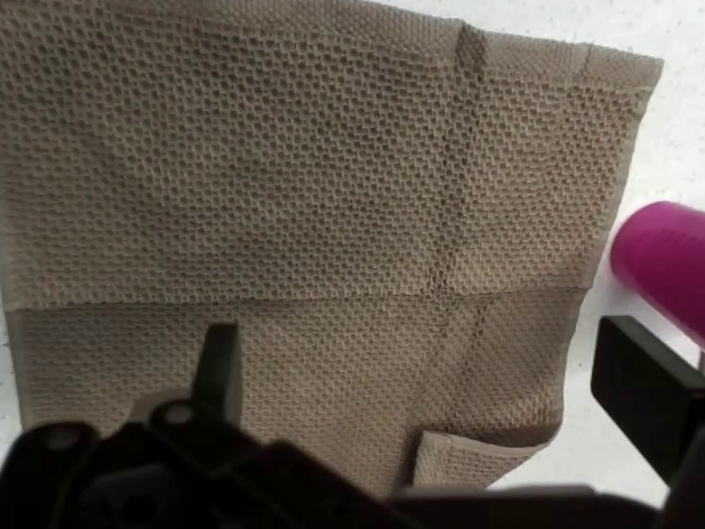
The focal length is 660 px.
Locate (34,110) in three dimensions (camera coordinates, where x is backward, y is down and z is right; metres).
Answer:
(-0.263, -0.064, -0.132)

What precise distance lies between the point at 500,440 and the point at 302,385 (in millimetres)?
158

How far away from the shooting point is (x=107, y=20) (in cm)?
25.9

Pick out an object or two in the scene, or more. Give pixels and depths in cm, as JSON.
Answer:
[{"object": "brown cloth", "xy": [298, 152], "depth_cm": 31.5}]

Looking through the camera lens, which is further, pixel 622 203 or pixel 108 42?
pixel 622 203

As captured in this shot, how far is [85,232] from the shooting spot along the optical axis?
11.57 inches

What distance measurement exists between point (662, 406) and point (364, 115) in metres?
0.215

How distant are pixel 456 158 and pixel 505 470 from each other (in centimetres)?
21.2

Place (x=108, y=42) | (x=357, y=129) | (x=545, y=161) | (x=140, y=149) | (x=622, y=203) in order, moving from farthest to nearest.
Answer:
(x=622, y=203), (x=545, y=161), (x=357, y=129), (x=140, y=149), (x=108, y=42)

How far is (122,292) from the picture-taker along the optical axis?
0.313m

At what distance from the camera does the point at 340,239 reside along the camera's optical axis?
347 mm

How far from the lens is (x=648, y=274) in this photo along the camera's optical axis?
0.398 metres

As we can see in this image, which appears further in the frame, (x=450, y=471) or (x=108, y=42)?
(x=450, y=471)

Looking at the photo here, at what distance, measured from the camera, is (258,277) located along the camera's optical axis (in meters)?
0.338

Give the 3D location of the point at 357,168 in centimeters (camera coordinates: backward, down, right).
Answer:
(-33.3, -4.8, 0.2)

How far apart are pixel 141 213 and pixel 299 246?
82mm

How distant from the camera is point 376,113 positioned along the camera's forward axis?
1.059 feet

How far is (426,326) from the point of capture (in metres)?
0.397
